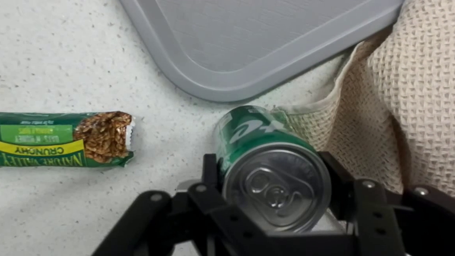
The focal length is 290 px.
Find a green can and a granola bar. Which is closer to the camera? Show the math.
Green can: pixel (275, 172), depth ≈ 14.2 cm
Granola bar: pixel (51, 139), depth ≈ 21.1 cm
Depths: 14.2 < 21.1
Closer: green can
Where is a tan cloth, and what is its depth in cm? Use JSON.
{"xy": [419, 98], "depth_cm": 16.0}
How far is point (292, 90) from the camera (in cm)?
22.8
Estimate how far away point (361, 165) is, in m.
0.219
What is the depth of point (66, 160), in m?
0.218
